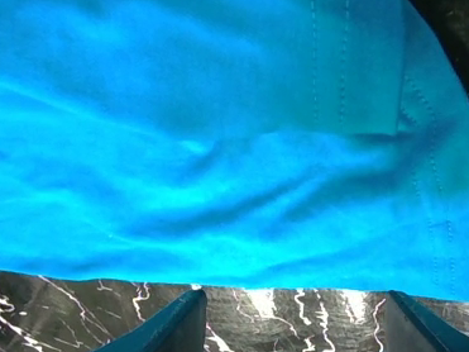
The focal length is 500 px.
How far forward is the blue cloth near (x=214, y=105), measured from the fingertips along where the gripper points? I need it in centimetres. Number only.
Answer: 3.1
how far left or right do the fingers have to go to be in line with the blue cloth near (x=214, y=105)
I need it in centimetres. Number only. Use signs: + is right.
Answer: -2.1
